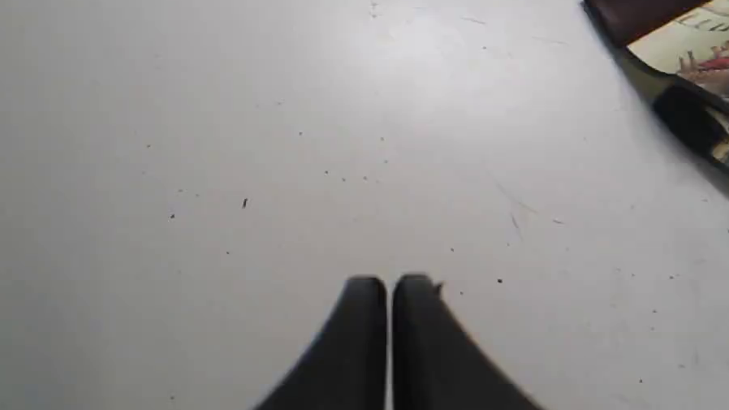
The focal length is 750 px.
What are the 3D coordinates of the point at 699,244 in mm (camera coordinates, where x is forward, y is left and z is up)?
(287, -129, -15)

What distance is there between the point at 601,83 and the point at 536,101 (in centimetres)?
2.8

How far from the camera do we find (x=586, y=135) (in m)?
0.295

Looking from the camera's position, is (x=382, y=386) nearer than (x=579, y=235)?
Yes

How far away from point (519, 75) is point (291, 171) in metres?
0.100

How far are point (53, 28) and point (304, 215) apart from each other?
0.413ft

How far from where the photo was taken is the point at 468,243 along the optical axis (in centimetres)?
28.6

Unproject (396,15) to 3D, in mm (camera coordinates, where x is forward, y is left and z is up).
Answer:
(304, -13, 77)

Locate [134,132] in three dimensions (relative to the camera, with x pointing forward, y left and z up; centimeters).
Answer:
(29.2, 8.9, 2.8)

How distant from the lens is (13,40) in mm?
300

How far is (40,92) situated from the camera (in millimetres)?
295

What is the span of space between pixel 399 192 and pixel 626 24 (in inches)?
4.55

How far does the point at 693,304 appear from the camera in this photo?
0.283m

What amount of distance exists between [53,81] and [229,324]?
0.387 ft

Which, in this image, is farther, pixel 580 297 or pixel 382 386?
pixel 580 297

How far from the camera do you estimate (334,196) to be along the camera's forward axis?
0.289 m

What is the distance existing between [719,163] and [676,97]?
0.102ft

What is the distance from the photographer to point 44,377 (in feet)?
0.898

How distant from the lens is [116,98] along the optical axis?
0.969 ft

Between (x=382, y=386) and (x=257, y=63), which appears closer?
(x=382, y=386)

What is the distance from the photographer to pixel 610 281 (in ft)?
0.932
